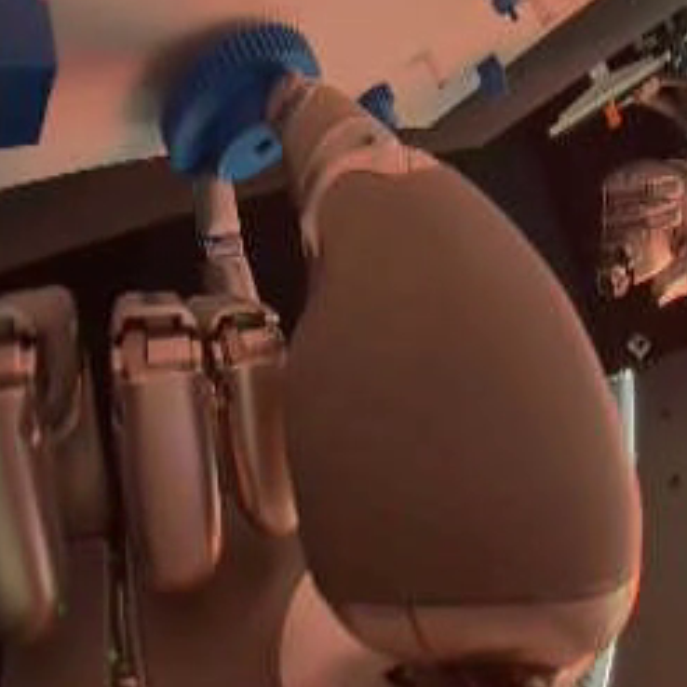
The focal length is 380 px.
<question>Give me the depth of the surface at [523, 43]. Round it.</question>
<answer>0.24 metres</answer>
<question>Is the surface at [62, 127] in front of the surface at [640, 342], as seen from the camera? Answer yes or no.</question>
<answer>Yes</answer>
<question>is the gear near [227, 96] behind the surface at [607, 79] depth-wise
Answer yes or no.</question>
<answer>No</answer>
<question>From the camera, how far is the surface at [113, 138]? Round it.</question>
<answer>0.11 metres</answer>
